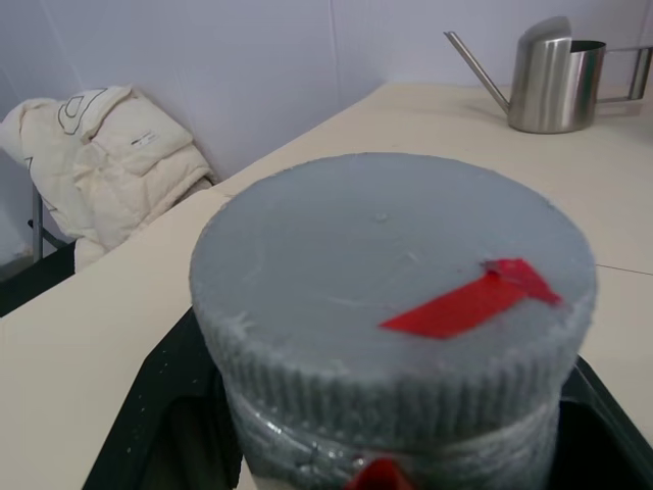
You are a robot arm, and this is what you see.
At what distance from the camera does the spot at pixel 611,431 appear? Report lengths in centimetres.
About 5.9cm
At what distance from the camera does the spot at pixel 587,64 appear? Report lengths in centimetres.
About 39.7cm
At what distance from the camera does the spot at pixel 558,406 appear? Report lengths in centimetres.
About 6.0cm
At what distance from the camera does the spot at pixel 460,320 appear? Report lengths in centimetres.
About 5.3cm
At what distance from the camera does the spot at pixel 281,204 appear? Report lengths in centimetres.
About 6.5cm
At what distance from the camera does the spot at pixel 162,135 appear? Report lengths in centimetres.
About 84.6cm
